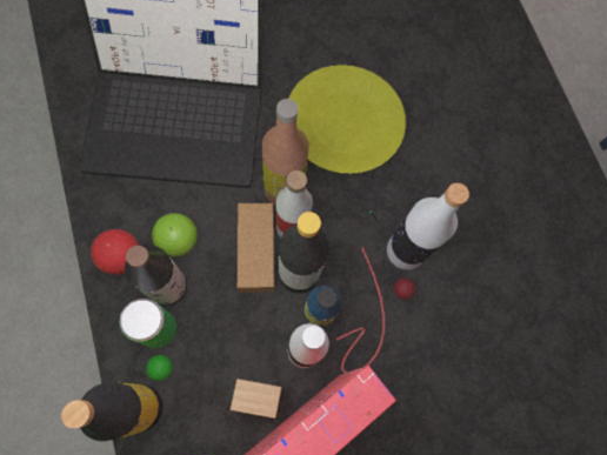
Operator: What's the z-distance of the ball @ (405,288) from the camera? (in cm)
Robot: 94.0 centimeters
Operator: What's the spatial distance between the bottle @ (302,254) and the ball @ (405,288)? (in cm)
Robot: 26.7 centimeters
Operator: depth of the bottle @ (302,254)
(in cm)
Robot: 76.1 centimeters
Operator: What's the range from the camera to point (138,323)? (in cm)
Robot: 81.7 centimeters
Operator: Can you measure point (179,252) to point (460,173)? (in cm)
Robot: 57.5 centimeters
Operator: depth of point (179,252)
(in cm)
Robot: 93.1 centimeters
Operator: Farther one, point (417,225) or point (100,135)?
Robot: point (100,135)
Operator: Which one's further back, point (54,159) or point (155,176)?
Robot: point (54,159)
